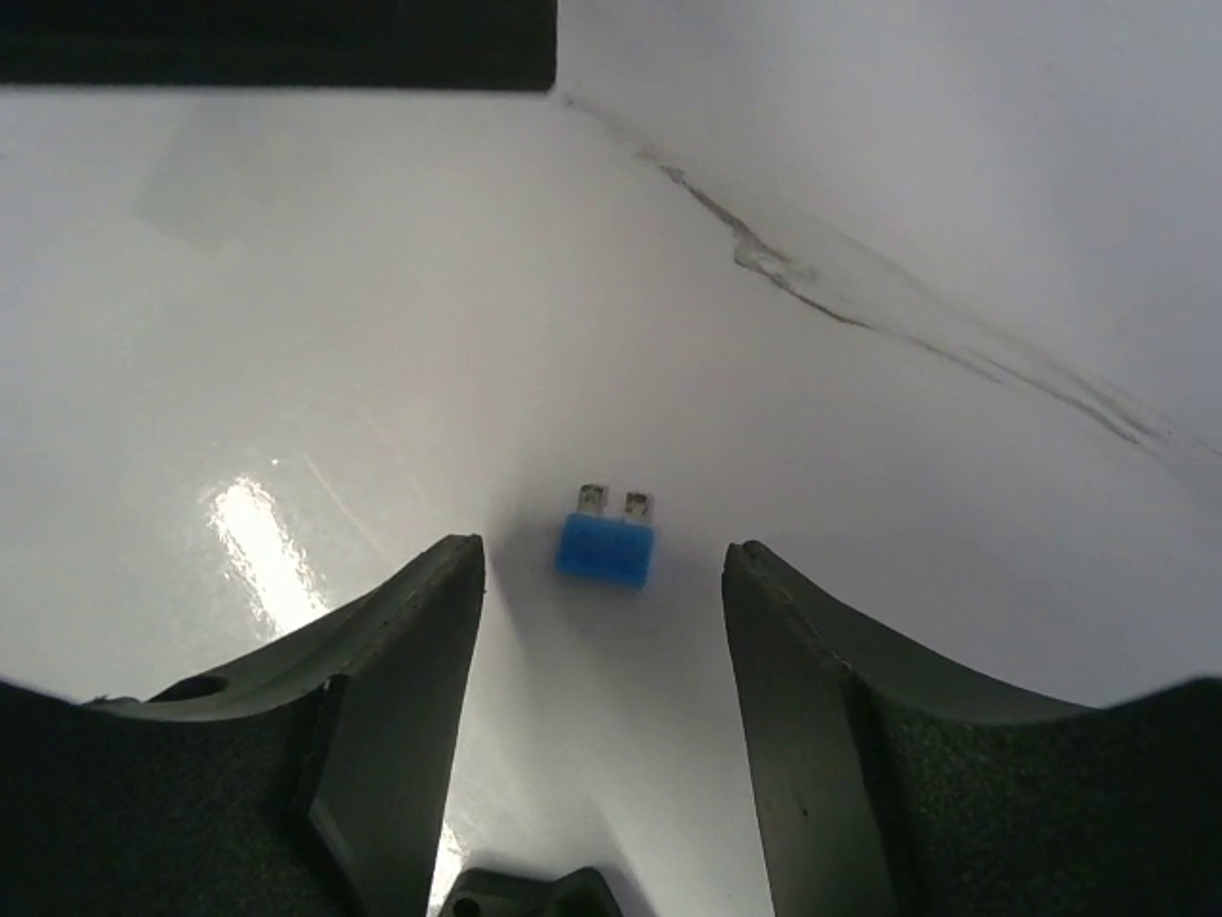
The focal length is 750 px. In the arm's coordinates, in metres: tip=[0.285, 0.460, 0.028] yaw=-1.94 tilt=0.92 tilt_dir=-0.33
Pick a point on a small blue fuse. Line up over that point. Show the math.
Small blue fuse: pixel (604, 549)
Spot straight below the gripper: (592, 550)
Gap right in the picture: about 0.003 m
Gap up in the picture: about 0.000 m
Picture right, in the arm's axes = (cos(yaw), sin(yaw)) = (cos(-1.94), sin(-1.94)) = (-0.361, -0.933)
Picture up, in the arm's axes = (-sin(yaw), cos(yaw)) = (0.933, -0.361)
Move = gap right * picture right + gap up * picture up = 0.003 * (-0.361, -0.933) + 0.000 * (0.933, -0.361) = (-0.001, -0.003) m
Goal = tip + move = (0.285, 0.460) + (-0.001, -0.003) = (0.284, 0.457) m
Length of the move = sqrt((-0.001)^2 + (-0.003)^2) = 0.003 m
Already lined up (within 0.02 m)? 0.003 < 0.02, so yes
